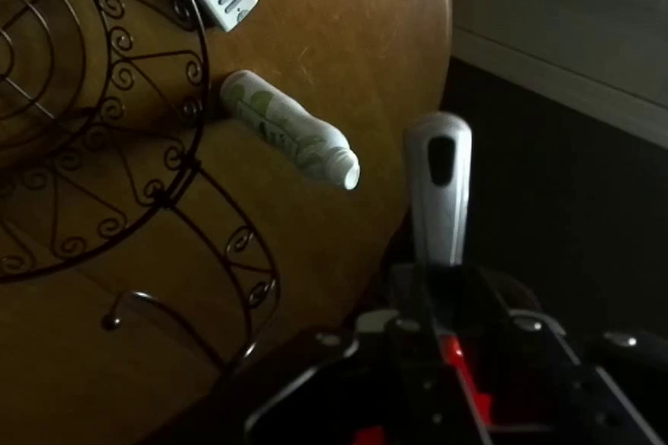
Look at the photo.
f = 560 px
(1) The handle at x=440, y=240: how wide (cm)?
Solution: 1.7
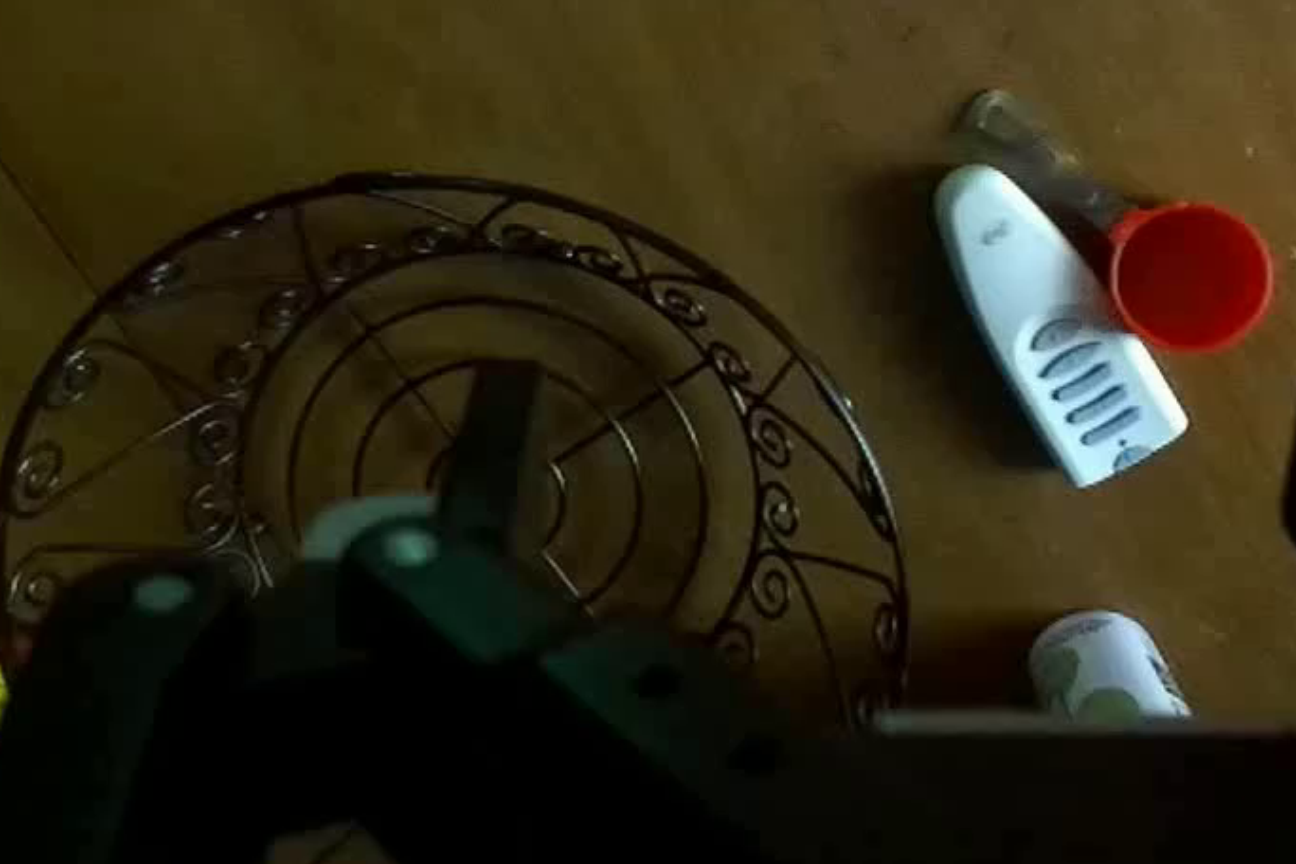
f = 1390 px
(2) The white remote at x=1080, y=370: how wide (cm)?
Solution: 4.4
